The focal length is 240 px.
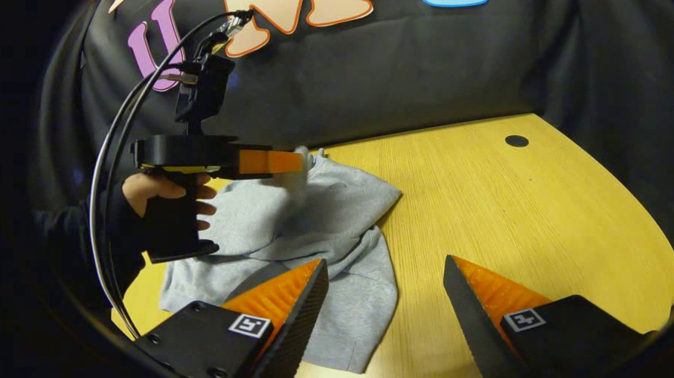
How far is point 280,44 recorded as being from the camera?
0.46 metres

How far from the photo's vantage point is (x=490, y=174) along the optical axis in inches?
14.62

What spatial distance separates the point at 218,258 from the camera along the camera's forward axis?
39.0 centimetres

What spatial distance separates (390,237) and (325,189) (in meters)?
0.17

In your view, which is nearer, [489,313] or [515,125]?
[489,313]

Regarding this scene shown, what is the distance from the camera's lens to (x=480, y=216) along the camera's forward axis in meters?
0.31

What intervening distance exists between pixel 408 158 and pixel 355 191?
174mm

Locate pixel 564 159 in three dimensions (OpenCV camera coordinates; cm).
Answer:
(46.6, -5.6, 32.4)

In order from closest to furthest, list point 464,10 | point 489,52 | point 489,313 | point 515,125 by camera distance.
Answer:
point 489,313, point 464,10, point 489,52, point 515,125

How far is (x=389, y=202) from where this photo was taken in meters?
0.37

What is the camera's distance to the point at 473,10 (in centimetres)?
33.1

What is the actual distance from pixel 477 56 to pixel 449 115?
19.5 cm

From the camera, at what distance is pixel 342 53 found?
1.526 ft

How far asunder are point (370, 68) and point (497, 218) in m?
0.45

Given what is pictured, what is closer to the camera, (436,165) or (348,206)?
(348,206)

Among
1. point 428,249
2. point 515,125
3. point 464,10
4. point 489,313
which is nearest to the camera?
point 489,313

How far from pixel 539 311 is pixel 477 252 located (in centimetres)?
23.1

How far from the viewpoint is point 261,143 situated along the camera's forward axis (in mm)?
666

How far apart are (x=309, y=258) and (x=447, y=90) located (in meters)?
0.52

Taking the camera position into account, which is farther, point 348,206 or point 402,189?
point 402,189

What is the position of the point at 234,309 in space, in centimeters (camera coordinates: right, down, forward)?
(-5.2, 6.6, 9.4)

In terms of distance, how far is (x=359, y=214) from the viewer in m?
0.35

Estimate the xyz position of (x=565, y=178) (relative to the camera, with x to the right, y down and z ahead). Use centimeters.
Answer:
(41.5, -0.7, 28.8)
